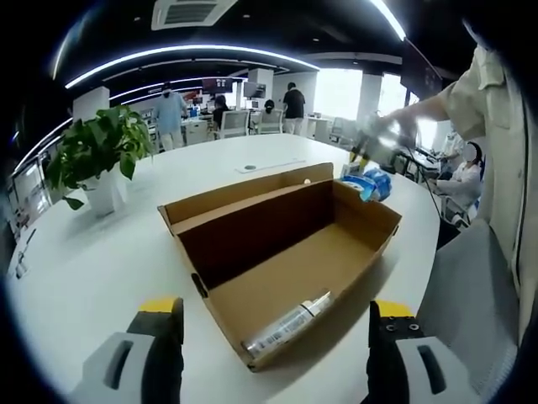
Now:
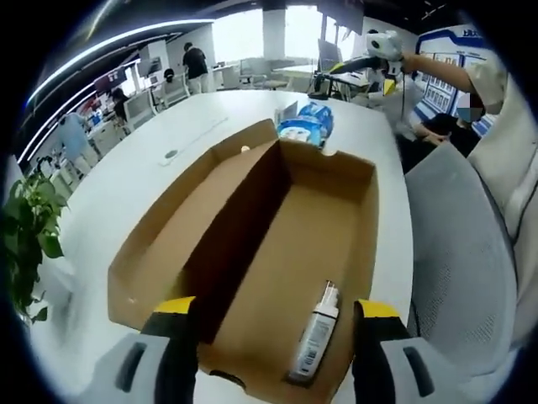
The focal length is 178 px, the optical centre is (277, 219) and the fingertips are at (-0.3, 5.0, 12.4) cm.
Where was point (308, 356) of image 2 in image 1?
[273, 336]
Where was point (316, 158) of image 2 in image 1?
[355, 201]
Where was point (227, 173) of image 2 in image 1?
[283, 190]
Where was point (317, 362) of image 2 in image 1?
[277, 346]
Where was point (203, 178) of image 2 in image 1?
[267, 191]
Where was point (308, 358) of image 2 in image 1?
[272, 338]
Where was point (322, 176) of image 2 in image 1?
[354, 217]
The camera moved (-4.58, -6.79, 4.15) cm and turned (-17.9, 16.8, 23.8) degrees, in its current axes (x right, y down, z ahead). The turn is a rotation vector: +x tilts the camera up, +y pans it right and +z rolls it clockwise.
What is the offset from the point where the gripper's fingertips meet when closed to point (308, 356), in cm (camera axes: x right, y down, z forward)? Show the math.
Same point in image 1: (273, 336)
Lens distortion: too large to triangulate
Depth ~ 13.6 cm
Right of the camera ~ 3.1 cm
Down from the camera ~ 13.6 cm
From the fingertips = (right, down, depth) - fingertips = (3.1, 13.6, 13.6) - (-0.3, 5.0, 12.4) = (3.4, 8.6, 1.2) cm
Is that point where the fingertips would close? no
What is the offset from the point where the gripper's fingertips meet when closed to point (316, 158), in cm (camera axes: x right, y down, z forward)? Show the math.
Same point in image 1: (355, 201)
Lens distortion: too large to triangulate
Depth ~ 25.2 cm
Right of the camera ~ 5.9 cm
Down from the camera ~ -9.2 cm
From the fingertips = (right, down, depth) - fingertips = (5.9, -9.2, 25.2) - (-0.3, 5.0, 12.4) = (6.2, -14.2, 12.8) cm
Is that point where the fingertips would close? no
